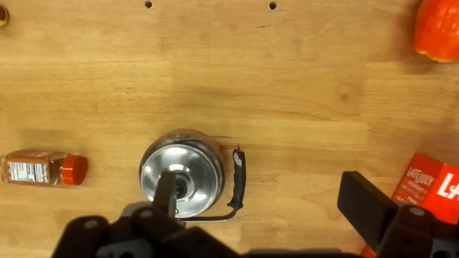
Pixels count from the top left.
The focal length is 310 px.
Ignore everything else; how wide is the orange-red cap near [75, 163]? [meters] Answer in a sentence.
The width across the orange-red cap near [75, 163] works out to 0.035 m.

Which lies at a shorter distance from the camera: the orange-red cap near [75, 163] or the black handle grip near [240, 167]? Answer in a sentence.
When the orange-red cap near [75, 163] and the black handle grip near [240, 167] are compared by distance to the camera, the closer is the black handle grip.

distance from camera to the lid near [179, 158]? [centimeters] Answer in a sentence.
From where the picture was taken, the lid near [179, 158] is about 34.8 cm away.

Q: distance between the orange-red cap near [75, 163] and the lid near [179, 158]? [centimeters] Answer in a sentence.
The actual distance between the orange-red cap near [75, 163] and the lid near [179, 158] is close to 17.1 cm.

